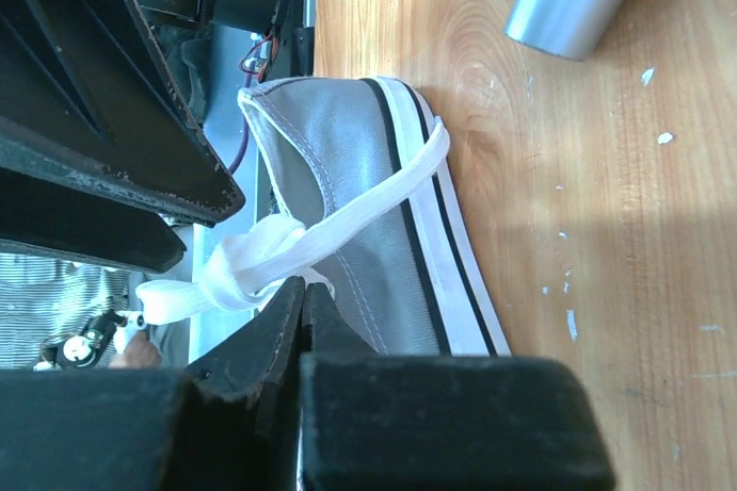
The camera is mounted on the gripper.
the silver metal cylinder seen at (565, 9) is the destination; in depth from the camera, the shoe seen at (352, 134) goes closer
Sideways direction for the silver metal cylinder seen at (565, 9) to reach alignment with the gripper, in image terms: left.
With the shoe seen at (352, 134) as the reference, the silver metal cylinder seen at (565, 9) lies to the right in the picture.
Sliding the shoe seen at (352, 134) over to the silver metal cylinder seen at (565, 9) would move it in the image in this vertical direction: up.
